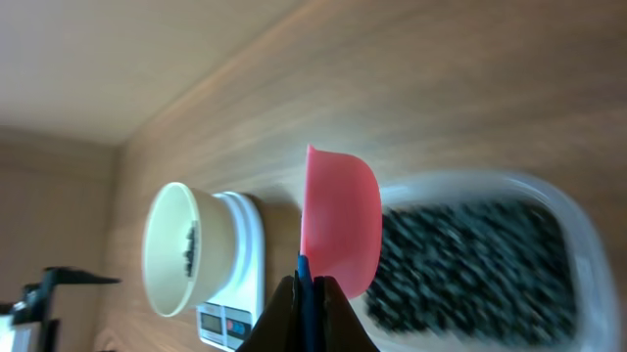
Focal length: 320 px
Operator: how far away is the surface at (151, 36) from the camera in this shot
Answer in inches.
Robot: 20.2 inches
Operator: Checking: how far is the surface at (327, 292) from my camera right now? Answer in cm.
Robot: 7.9 centimetres
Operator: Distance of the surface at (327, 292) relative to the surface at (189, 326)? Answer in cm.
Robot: 55.9 centimetres
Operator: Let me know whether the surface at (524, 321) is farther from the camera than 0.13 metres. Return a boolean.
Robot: true
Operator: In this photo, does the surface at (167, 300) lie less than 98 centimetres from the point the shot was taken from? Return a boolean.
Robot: true
